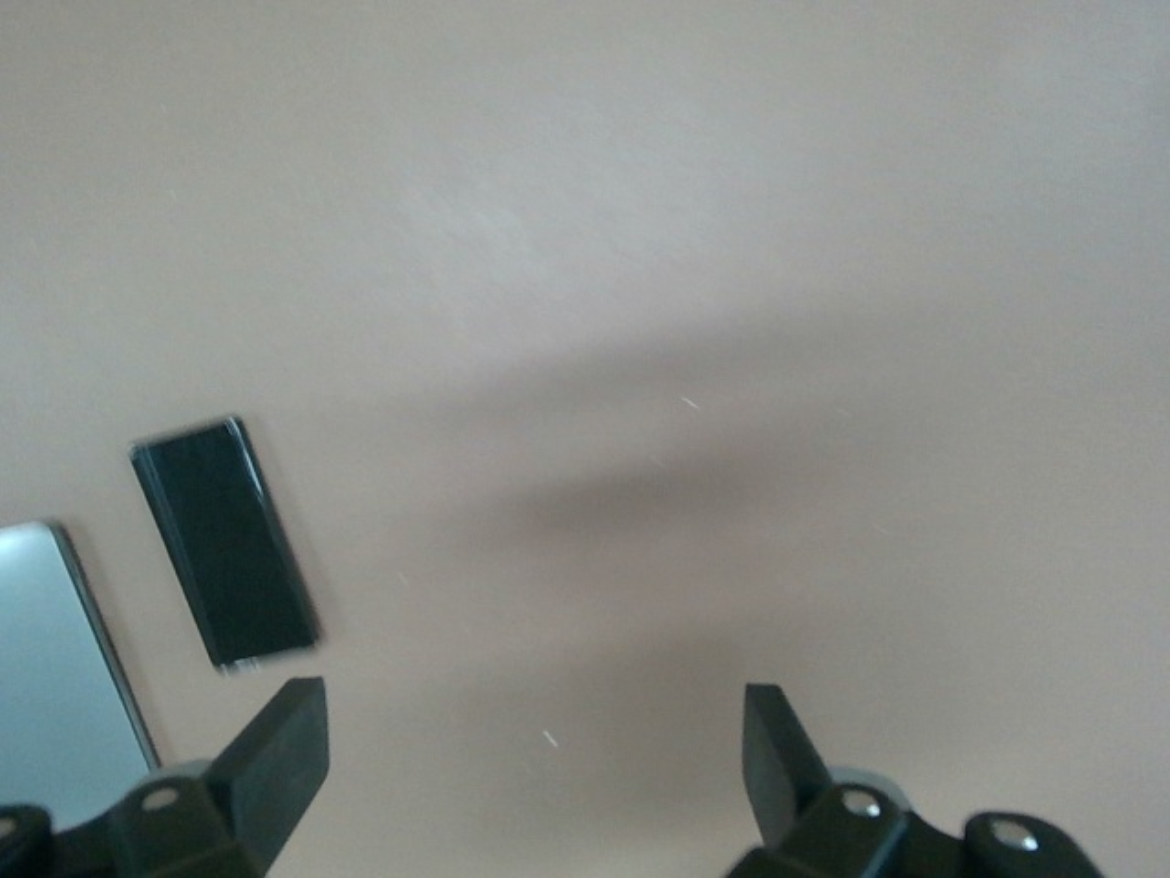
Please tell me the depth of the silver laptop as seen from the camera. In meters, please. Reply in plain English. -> The silver laptop appears at a camera distance of 0.476 m.
